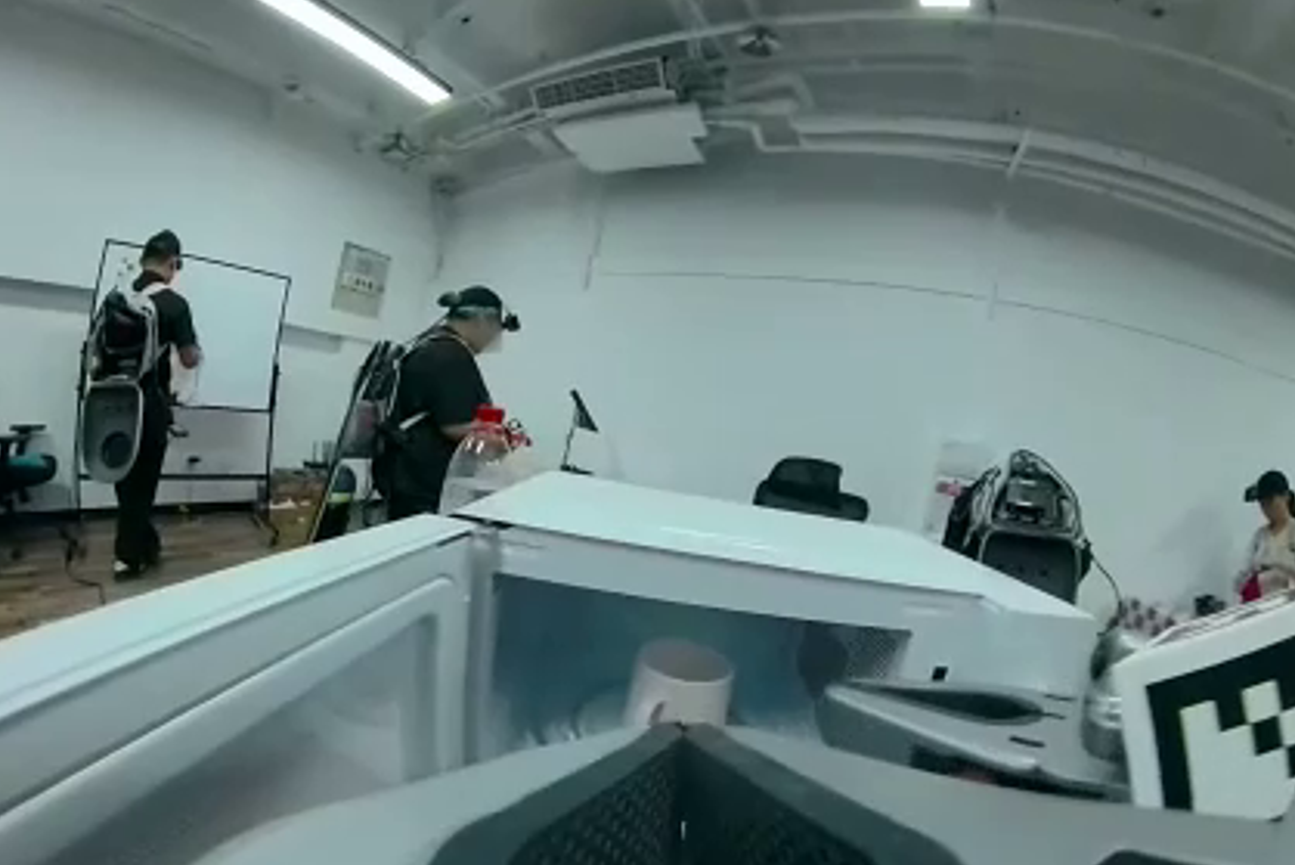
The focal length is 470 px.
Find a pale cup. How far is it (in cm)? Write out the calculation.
Pixel: (680, 689)
Opposite edges: (634, 681), (733, 684)
Size in the image = √((733 − 634)² + (684 − 681)²) = 99 px
True size ≈ 7.8 cm
Depth = focal length × true size ÷ size in the image = 470 × 7.8 ÷ 99 = 37.0 cm
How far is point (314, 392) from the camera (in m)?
3.17
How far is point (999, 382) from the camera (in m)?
2.16
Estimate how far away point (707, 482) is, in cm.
285.5
